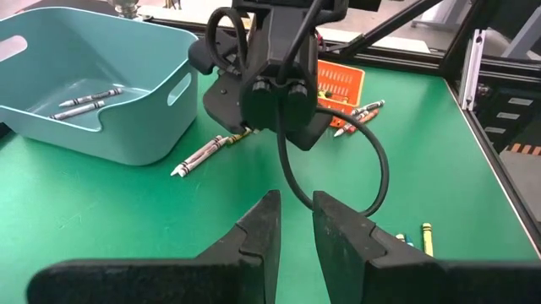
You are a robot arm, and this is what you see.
Operator: What lateral and vertical jog brings the TCP onto the line toward the orange basket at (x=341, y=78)? Answer in m. No need to be exact. Use signs: + is right and up.
Robot: [+0.11, +0.02]
Operator: How far is it from the fingertips to the yellow crayon at (x=427, y=227)? Answer in m. No need to be exact.
Robot: 0.29
Operator: tcp to the orange basket along the approach axis, how far
Answer in m. No need to be exact.
Robot: 0.41
